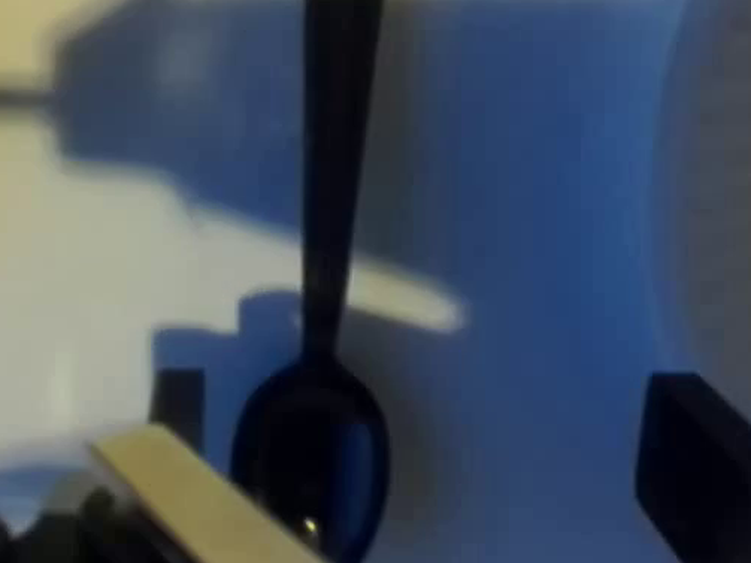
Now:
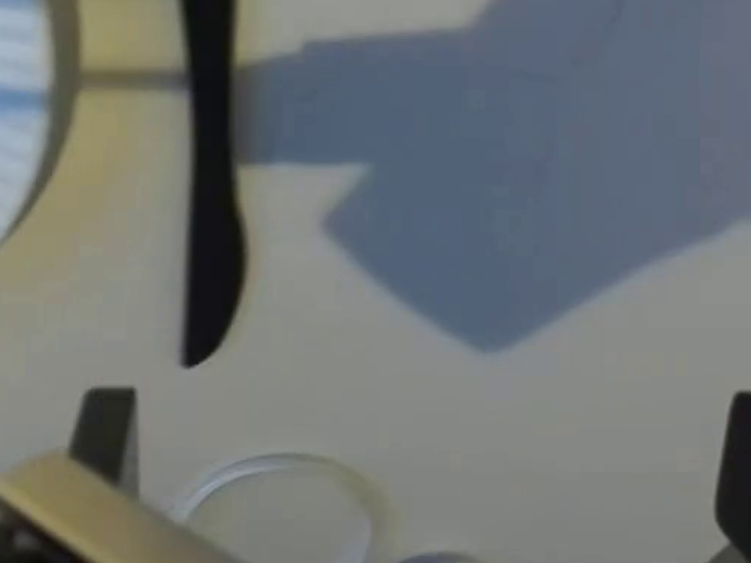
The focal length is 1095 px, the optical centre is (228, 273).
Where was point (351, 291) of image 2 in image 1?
out of view
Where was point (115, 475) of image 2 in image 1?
on the gripper
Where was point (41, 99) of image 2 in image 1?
out of view
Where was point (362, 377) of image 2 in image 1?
out of view
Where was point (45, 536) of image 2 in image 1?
on the gripper
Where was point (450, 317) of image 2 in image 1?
out of view
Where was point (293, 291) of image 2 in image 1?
out of view
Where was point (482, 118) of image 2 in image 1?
out of view
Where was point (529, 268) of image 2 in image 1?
out of view
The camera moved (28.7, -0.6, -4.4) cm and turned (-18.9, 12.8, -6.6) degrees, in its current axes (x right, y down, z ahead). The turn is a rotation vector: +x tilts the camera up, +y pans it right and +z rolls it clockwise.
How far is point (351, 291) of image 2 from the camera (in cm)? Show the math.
Same point in image 1: out of view, so can't triangulate
Depth ≈ 37.3 cm
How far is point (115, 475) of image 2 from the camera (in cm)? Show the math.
Same point in image 1: it moves with the camera, so can't triangulate
Depth ≈ 13.0 cm
